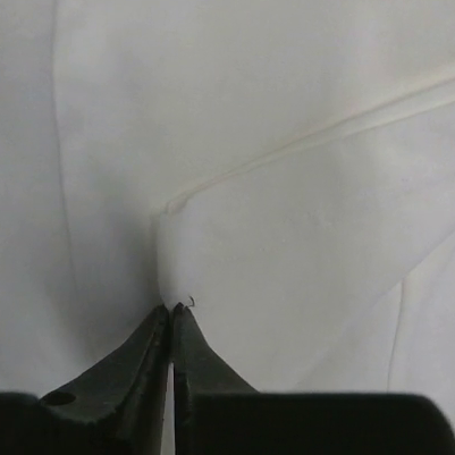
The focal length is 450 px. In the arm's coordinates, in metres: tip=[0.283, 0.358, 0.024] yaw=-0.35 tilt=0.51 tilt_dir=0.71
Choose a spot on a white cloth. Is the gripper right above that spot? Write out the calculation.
White cloth: at (43, 162)
Spot straight below the gripper: (170, 316)
Offset right in the image: about -0.034 m
Offset up in the image: about 0.053 m
Image right, in the arm's axes = (cos(yaw), sin(yaw)) = (cos(-0.35), sin(-0.35)) = (0.939, -0.343)
Image up, in the arm's axes = (-sin(yaw), cos(yaw)) = (0.343, 0.939)
Move = offset right * image right + offset up * image up = -0.034 * (0.939, -0.343) + 0.053 * (0.343, 0.939) = (-0.014, 0.061) m
New position = tip + move = (0.283, 0.358) + (-0.014, 0.061) = (0.269, 0.419) m
Distance to move = sqrt((-0.014)^2 + 0.061^2) = 0.063 m
Lined up (within 0.02 m)? 0.063 >= 0.02, so no
